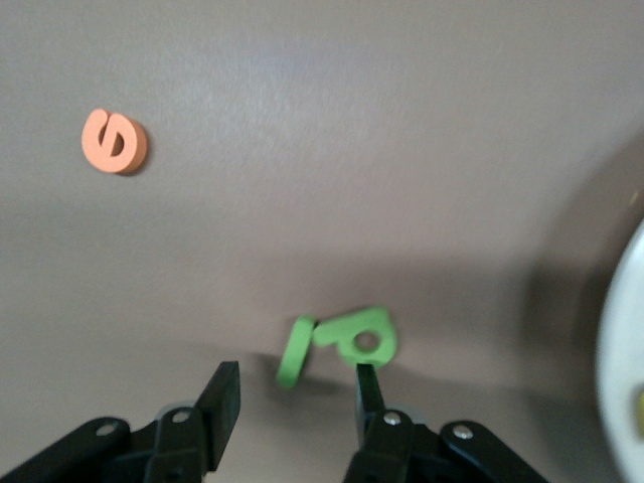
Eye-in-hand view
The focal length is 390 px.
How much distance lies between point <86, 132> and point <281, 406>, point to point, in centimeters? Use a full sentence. As the crow flies, point <86, 132> to point <281, 406> is 14.9 centimeters.
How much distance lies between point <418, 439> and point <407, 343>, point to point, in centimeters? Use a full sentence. As the crow flies, point <418, 439> to point <407, 343> is 5.8 centimeters.
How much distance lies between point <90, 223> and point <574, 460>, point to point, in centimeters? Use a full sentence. As the crow flies, point <90, 223> to point <574, 460> is 23.6 centimeters.
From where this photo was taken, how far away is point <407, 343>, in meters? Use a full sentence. In camera coordinates, point <407, 343> has a depth of 0.167 meters.
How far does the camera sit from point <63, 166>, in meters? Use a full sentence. The depth of point <63, 166> is 0.178 meters.
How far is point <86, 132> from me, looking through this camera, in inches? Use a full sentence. In this image, the depth of point <86, 132> is roughly 6.6 inches.
